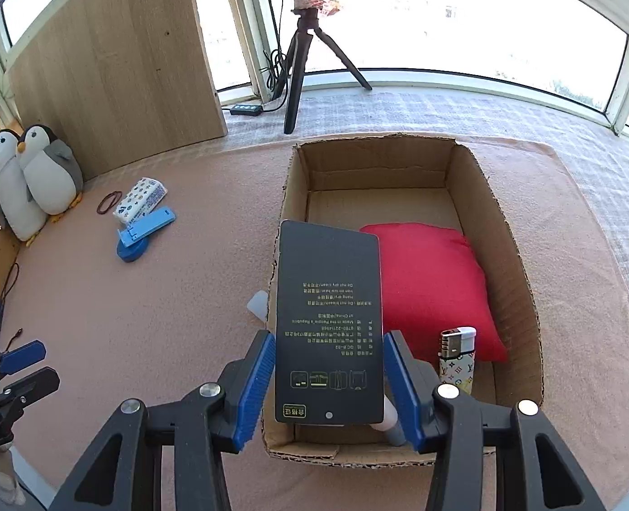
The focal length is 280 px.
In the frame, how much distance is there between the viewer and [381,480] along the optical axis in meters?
0.15

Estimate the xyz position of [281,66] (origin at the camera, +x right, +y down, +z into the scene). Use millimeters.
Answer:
(-59, -315, 387)

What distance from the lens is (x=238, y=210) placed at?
1.022 feet

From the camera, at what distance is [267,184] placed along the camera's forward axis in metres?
0.33

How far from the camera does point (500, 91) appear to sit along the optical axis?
0.41 meters

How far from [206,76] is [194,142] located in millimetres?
123

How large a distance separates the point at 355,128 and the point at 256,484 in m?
0.43

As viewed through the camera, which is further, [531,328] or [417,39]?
[417,39]

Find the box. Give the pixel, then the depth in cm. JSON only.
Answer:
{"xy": [512, 241], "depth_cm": 16.7}

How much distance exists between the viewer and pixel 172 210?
335 millimetres

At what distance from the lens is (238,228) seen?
29.6 centimetres

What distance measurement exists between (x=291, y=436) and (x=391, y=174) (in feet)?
0.84

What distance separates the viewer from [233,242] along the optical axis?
28.7 centimetres

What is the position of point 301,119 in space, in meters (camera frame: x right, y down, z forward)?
(-0.022, -0.217, 0.409)

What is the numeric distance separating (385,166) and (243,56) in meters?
0.40

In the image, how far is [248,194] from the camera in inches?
12.73

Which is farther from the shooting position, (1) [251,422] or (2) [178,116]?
(2) [178,116]

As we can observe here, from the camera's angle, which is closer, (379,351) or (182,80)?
(379,351)
